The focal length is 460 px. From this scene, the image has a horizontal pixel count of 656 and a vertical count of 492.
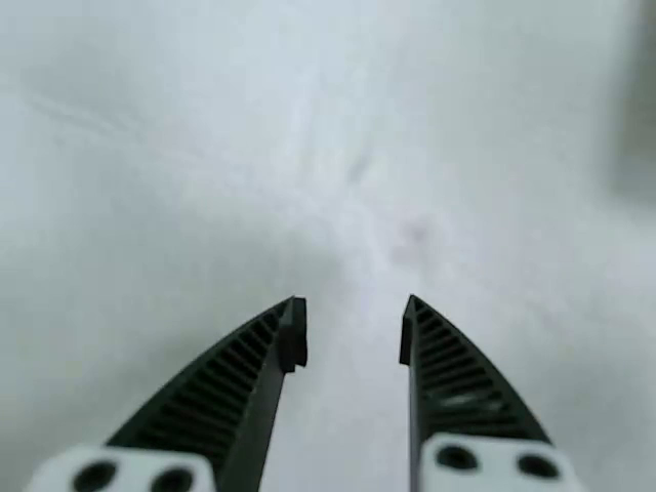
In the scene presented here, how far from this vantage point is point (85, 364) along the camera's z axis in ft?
0.482

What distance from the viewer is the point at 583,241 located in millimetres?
166

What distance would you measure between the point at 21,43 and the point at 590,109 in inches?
8.58

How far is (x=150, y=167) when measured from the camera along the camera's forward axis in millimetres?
164

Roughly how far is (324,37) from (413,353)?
13.1 centimetres

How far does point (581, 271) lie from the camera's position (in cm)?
16.4

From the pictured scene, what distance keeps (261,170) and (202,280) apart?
4.4cm

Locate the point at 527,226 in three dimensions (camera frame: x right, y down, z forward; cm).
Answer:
(7.2, -0.7, 16.7)

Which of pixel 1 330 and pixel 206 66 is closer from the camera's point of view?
pixel 1 330

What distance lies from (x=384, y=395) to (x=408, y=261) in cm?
4.5

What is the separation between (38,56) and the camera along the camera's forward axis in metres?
0.172

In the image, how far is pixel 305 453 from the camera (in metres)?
0.144

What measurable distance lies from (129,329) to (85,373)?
1.8cm

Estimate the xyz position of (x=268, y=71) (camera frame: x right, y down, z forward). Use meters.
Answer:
(-0.023, -0.066, 0.176)

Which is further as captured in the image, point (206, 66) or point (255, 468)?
point (206, 66)

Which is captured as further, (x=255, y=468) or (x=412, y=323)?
(x=412, y=323)

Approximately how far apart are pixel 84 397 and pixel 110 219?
0.058 meters

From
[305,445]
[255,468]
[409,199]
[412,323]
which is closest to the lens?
[255,468]

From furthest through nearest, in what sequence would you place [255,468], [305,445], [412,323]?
[305,445] > [412,323] > [255,468]

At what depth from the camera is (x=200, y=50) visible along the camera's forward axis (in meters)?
0.176

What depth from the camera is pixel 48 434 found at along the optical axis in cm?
14.2

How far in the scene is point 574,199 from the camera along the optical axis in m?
0.170

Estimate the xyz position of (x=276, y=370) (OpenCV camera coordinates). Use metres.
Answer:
(-0.013, 0.031, 0.115)
